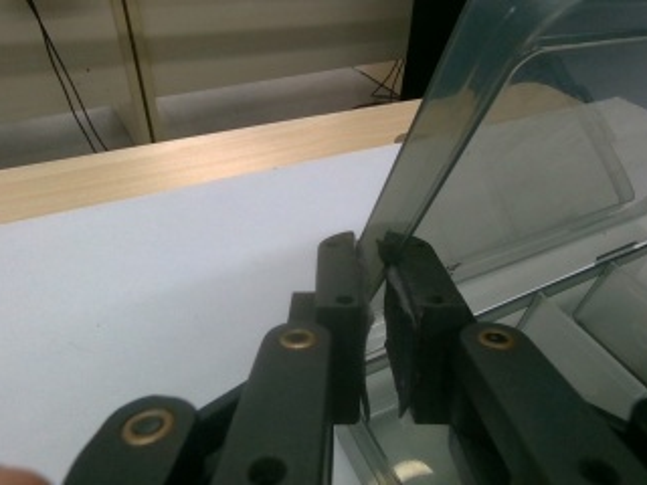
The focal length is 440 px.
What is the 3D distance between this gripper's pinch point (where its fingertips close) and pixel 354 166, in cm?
22.2

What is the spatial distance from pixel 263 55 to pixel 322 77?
22.22 inches

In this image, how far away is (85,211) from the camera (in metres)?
0.266

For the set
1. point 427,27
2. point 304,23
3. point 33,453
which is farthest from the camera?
point 304,23

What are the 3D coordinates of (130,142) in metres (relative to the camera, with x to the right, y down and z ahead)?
(-0.655, -0.340, 1.493)

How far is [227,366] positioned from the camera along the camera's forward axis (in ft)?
0.642

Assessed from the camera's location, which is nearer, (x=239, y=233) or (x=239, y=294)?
(x=239, y=294)

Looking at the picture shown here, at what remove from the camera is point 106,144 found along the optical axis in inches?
58.31

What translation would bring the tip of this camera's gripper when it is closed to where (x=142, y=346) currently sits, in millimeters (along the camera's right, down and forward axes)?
(-93, 40, 87)

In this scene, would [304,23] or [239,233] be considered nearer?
[239,233]

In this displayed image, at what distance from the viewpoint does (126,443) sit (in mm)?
53

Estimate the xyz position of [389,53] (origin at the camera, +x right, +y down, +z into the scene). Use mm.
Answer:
(265, -762, 1763)

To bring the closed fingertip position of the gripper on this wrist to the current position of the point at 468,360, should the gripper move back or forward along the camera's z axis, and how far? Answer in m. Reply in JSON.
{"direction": "back", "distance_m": 0.050}

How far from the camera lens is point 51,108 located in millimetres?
1210

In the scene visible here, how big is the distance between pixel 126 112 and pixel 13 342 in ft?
4.518

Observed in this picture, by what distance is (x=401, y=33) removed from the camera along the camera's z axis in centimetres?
174.0

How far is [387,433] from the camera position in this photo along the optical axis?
176 millimetres

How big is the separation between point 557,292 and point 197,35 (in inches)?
54.73

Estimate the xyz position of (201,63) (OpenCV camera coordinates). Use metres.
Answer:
(-0.385, -0.563, 1.381)

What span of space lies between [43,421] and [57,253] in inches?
3.91

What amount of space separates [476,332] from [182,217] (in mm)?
230

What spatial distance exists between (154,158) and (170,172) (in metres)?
0.027

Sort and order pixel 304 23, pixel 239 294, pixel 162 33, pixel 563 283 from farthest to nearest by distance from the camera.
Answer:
pixel 304 23, pixel 162 33, pixel 239 294, pixel 563 283

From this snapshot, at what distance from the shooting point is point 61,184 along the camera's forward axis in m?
0.320

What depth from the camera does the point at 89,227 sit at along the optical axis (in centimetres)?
25.7

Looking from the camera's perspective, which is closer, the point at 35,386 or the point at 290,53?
the point at 35,386

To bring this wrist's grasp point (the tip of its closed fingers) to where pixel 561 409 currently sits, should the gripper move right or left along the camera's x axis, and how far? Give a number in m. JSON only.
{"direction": "right", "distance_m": 0.018}
